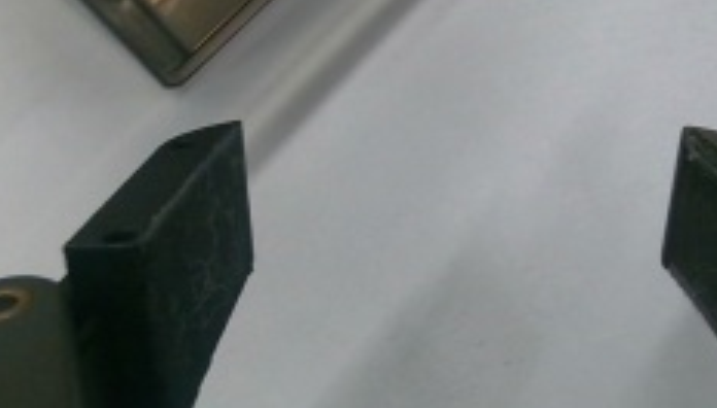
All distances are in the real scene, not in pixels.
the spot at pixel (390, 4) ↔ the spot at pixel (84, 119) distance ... 9.0 centimeters
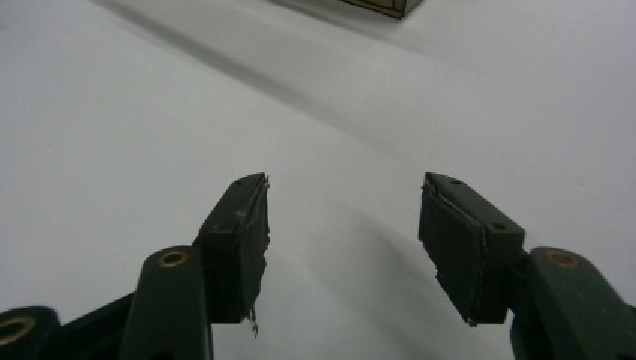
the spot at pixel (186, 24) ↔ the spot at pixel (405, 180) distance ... 18.4 centimeters
